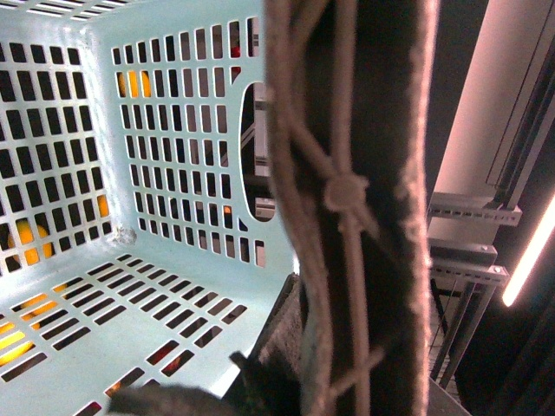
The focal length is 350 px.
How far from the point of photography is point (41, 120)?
273mm

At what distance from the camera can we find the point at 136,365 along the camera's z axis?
0.754ft

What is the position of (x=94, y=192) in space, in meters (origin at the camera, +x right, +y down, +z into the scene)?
(-0.173, -0.019, 0.327)

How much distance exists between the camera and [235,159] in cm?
27.2

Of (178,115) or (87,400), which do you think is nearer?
(87,400)

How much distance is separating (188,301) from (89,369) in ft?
0.280

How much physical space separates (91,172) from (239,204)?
15.0cm

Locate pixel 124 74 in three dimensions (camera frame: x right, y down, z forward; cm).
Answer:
(-13.1, -11.9, 29.6)

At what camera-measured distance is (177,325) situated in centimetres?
26.4

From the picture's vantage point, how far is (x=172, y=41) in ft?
0.880

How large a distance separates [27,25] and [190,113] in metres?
0.131

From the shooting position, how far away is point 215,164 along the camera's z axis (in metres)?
0.284

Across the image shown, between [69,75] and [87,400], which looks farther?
[69,75]

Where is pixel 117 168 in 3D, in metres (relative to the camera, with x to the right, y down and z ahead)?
(-0.155, -0.043, 0.334)

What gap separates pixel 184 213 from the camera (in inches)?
12.63

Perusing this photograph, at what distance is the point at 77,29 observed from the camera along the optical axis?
11.09 inches

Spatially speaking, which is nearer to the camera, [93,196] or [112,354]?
[112,354]

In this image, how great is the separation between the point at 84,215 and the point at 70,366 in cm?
14.5

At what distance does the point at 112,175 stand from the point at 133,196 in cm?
2.8

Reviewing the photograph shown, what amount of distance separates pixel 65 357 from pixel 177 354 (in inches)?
2.98

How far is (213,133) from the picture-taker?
27.6 cm
